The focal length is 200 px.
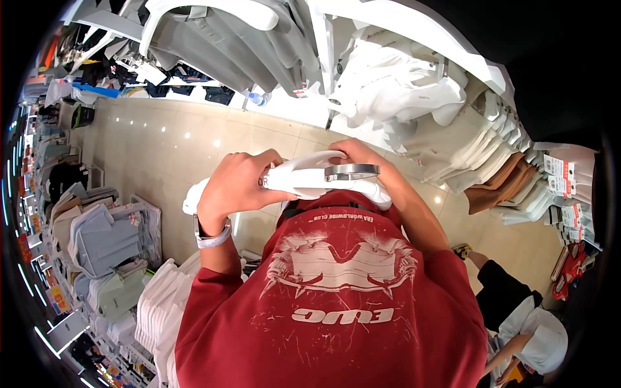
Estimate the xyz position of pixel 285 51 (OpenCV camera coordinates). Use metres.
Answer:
(-0.056, -0.366, 0.393)

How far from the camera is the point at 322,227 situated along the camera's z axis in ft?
1.076

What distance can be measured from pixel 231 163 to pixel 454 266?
402 mm

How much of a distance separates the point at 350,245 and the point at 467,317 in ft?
0.695

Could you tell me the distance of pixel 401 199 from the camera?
36.4 cm

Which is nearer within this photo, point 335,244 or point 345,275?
point 345,275

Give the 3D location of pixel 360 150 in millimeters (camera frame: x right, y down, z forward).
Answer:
(106, -96, 386)

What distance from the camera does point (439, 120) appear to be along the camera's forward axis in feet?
2.126

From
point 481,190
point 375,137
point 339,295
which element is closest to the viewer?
point 339,295

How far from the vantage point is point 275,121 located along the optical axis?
54.54 inches

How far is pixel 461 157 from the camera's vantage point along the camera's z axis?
1.537 ft

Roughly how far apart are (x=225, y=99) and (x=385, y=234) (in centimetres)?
143.8

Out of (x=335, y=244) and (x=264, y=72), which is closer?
(x=335, y=244)

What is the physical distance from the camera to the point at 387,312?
0.612 ft

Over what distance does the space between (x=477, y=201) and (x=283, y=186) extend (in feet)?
2.761

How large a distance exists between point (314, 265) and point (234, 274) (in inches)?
6.80

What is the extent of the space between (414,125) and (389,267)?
1.234m

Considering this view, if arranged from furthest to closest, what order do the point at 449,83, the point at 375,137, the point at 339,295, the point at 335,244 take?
the point at 375,137
the point at 449,83
the point at 335,244
the point at 339,295

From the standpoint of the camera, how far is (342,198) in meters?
0.417

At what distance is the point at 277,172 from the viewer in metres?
0.261

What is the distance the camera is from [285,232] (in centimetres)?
33.7

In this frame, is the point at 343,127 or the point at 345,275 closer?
the point at 345,275

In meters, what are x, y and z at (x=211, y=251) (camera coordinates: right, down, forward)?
(-0.164, 0.091, 0.299)
